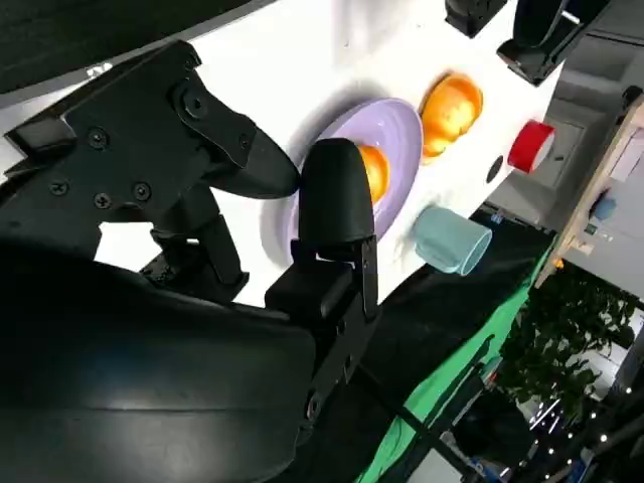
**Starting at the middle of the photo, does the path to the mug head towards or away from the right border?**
towards

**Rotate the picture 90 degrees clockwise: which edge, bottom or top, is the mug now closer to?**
bottom

